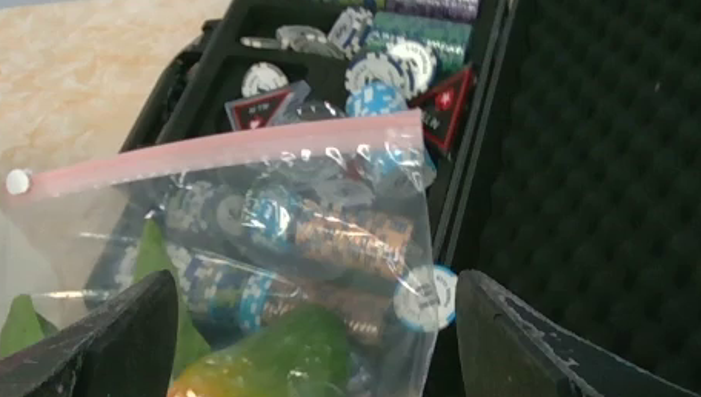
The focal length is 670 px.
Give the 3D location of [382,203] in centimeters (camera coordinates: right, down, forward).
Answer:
(1.9, 0.3, 40.1)

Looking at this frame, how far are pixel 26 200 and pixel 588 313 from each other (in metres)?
0.310

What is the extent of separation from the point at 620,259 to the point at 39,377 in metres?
0.306

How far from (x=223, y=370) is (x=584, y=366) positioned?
0.786 feet

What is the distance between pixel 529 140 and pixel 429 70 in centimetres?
8.3

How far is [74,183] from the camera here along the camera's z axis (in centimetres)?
37.1

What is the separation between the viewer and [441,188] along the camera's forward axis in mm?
416

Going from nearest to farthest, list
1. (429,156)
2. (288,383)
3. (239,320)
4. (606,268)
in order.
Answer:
1. (288,383)
2. (606,268)
3. (239,320)
4. (429,156)

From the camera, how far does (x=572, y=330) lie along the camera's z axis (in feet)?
1.090

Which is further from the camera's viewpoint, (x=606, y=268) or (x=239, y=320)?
(x=239, y=320)

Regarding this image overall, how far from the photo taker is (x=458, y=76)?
0.442 metres

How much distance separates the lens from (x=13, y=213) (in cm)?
37.6

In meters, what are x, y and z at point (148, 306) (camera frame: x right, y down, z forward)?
(-0.037, 0.020, 0.121)

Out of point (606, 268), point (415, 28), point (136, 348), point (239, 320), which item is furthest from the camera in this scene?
point (415, 28)

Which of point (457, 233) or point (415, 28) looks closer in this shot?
point (457, 233)

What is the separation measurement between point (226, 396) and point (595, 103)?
27.0cm

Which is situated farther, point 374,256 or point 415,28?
point 415,28

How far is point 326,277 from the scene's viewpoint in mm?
388

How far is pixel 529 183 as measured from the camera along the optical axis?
400mm

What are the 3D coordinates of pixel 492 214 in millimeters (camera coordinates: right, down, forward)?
(86, 10, 405)

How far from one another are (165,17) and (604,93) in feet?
1.278

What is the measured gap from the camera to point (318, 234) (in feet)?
1.296

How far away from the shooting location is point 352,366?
1.125 feet
